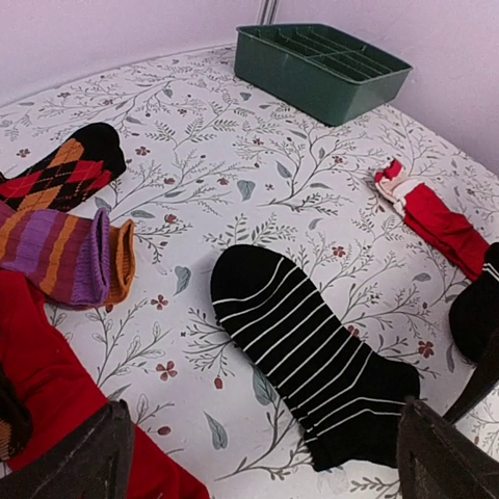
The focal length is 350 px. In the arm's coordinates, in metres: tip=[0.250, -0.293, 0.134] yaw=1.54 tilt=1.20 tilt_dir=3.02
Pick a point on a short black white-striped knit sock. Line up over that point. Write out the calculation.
Short black white-striped knit sock: pixel (345, 394)
Going straight down, the gripper lands at: (215, 468)
Gap right in the picture ≈ 0.087 m
Gap up in the picture ≈ 0.053 m
Picture right, in the arm's axes = (cos(yaw), sin(yaw)) = (cos(1.54), sin(1.54)) = (0.031, 1.000)
Picture up, in the arm's axes = (-sin(yaw), cos(yaw)) = (-1.000, 0.031)
Move = gap right × picture right + gap up × picture up = 0.087 × (0.031, 1.000) + 0.053 × (-1.000, 0.031) = (-0.050, 0.089) m
New position = tip + move = (0.250, -0.293) + (-0.050, 0.089) = (0.200, -0.204) m
Length of the move = √((-0.050)² + 0.089²) = 0.102 m
Lined up to begin with (within 0.02 m)? 0.102 ≥ 0.02, so no
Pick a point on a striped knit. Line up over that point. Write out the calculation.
Striped knit: pixel (56, 248)
Going straight down, the gripper lands at: (215, 468)
Gap right in the picture ≈ -0.141 m
Gap up in the picture ≈ 0.140 m
Picture right, in the arm's axes = (cos(yaw), sin(yaw)) = (cos(1.54), sin(1.54)) = (0.031, 1.000)
Picture up, in the arm's axes = (-sin(yaw), cos(yaw)) = (-1.000, 0.031)
Move = gap right × picture right + gap up × picture up = -0.141 × (0.031, 1.000) + 0.140 × (-1.000, 0.031) = (-0.144, -0.137) m
New position = tip + move = (0.250, -0.293) + (-0.144, -0.137) = (0.106, -0.430) m
Length of the move = √((-0.144)² + (-0.137)²) = 0.199 m
Lined up to begin with (within 0.02 m)? 0.199 ≥ 0.02, so no
